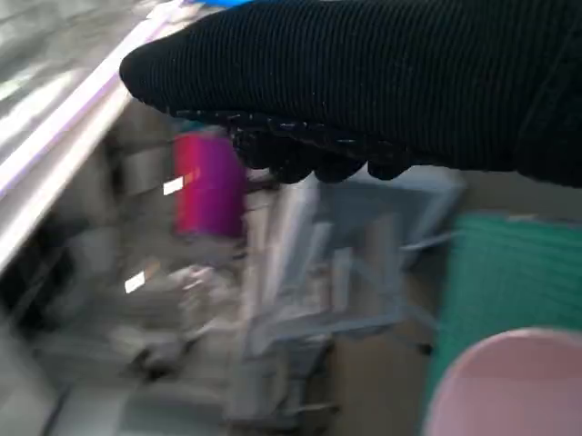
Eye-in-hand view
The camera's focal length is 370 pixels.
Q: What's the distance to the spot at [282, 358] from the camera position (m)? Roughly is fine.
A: It's about 3.31 meters away.
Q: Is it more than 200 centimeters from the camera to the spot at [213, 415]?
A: Yes.
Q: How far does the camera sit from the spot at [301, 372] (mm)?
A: Around 3570 millimeters.
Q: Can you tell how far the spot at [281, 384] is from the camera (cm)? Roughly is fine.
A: Roughly 318 centimeters.
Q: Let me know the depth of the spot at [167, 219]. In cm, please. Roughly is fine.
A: About 449 centimeters.
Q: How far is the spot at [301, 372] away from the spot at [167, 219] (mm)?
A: Roughly 2383 millimeters in a straight line.
